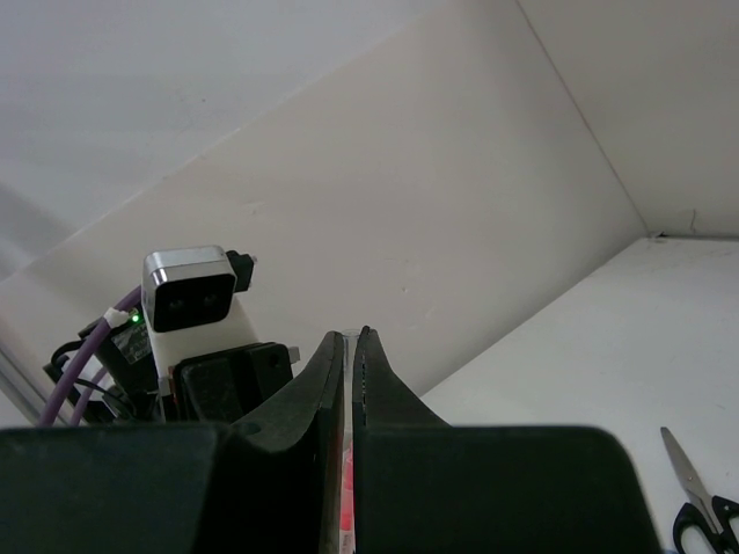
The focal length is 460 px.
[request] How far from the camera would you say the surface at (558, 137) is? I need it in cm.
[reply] 83.7
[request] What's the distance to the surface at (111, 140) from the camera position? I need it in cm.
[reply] 74.1
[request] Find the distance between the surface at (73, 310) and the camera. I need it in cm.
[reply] 74.5
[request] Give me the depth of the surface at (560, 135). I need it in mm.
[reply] 837
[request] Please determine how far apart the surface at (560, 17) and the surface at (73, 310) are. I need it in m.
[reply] 0.932
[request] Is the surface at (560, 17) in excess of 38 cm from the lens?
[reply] Yes
